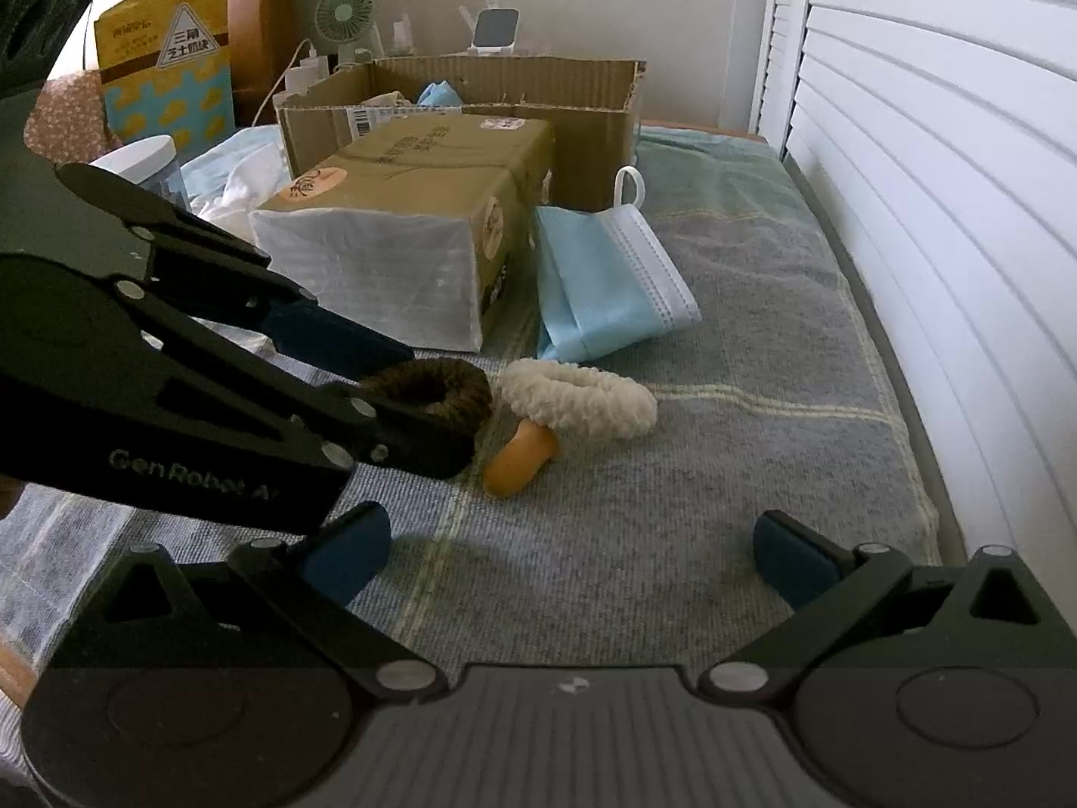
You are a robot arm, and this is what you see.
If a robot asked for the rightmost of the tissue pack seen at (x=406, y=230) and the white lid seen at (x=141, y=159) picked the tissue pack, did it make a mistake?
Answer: no
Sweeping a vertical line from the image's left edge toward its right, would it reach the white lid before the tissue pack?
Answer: yes
